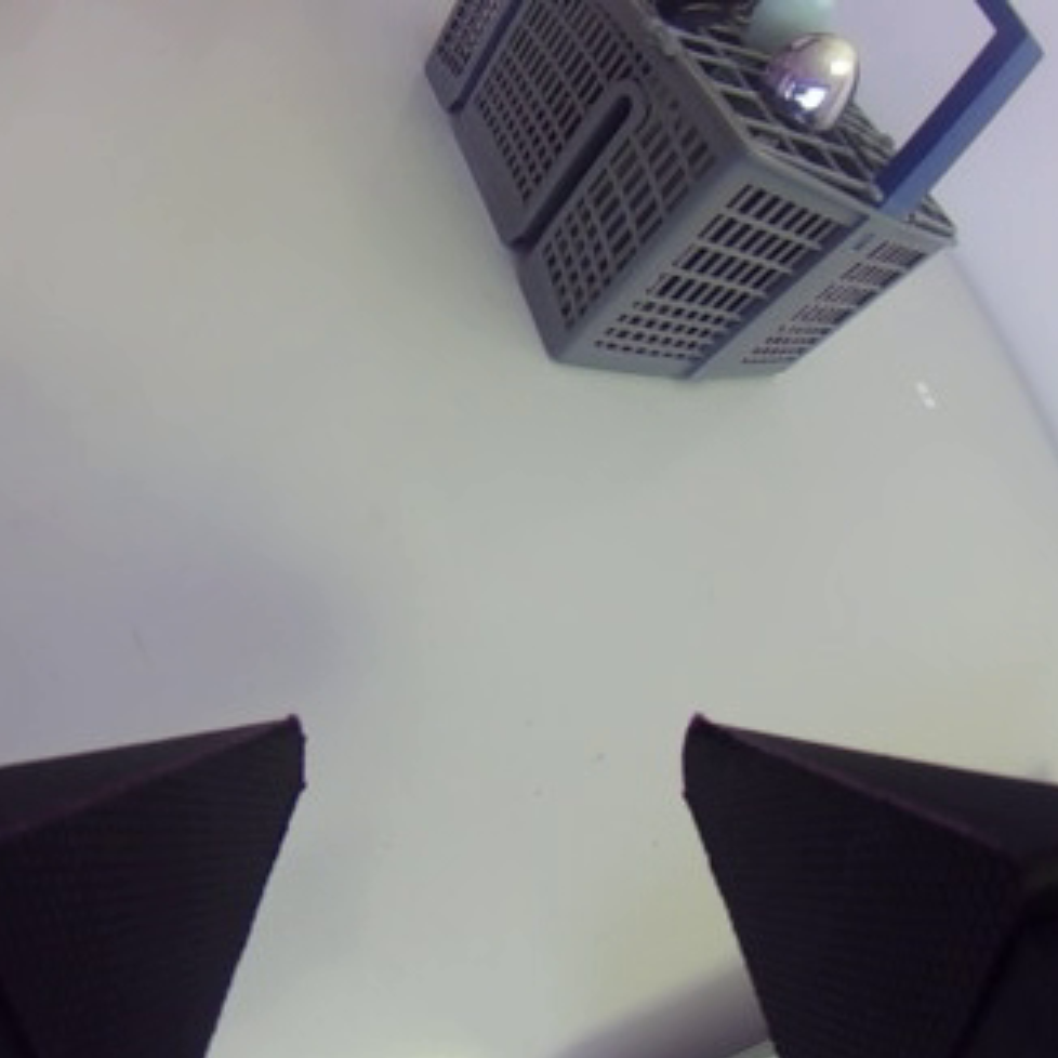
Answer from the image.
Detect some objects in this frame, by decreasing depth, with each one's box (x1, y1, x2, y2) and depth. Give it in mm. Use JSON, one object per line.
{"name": "gray plastic cutlery basket", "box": [425, 0, 1039, 376], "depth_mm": 222}
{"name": "silver metal spoon", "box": [759, 32, 860, 133], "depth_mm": 200}

